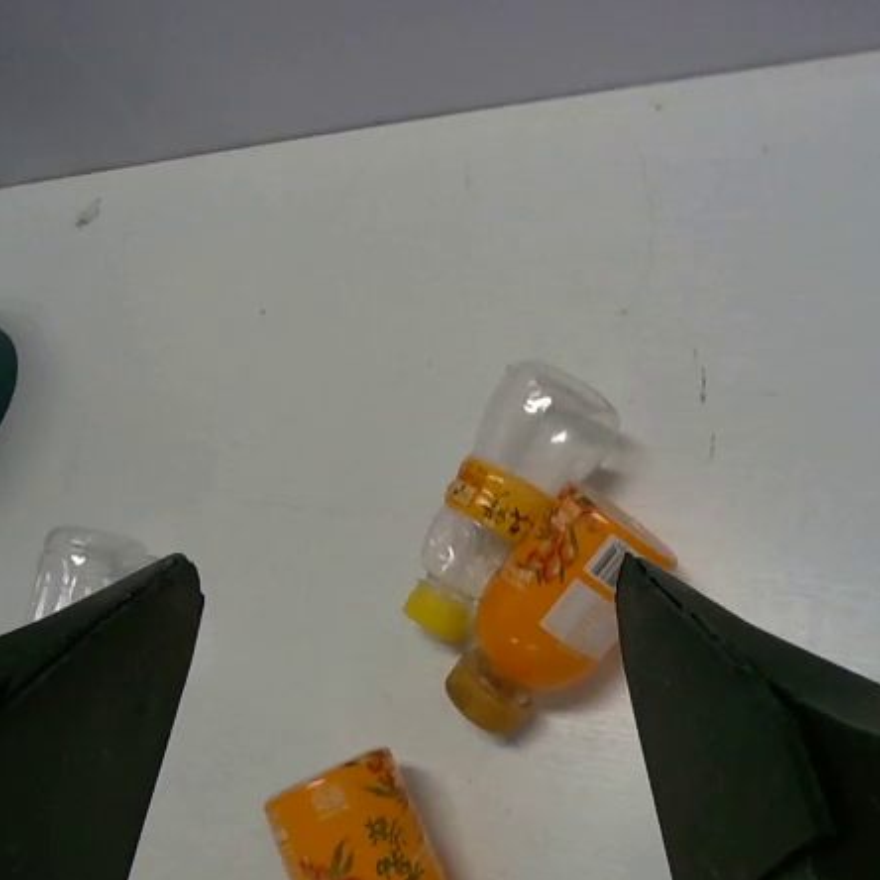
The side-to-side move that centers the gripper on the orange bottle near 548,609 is 52 millimetres to the right.
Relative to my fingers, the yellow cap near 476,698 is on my right.
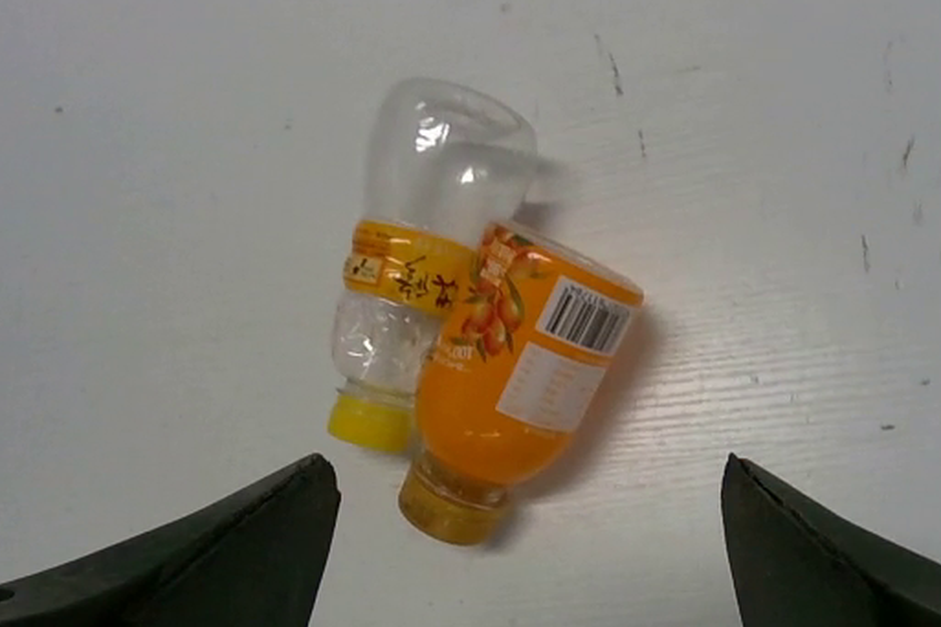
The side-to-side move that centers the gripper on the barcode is 14 millimetres to the right.
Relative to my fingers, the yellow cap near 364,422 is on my left.
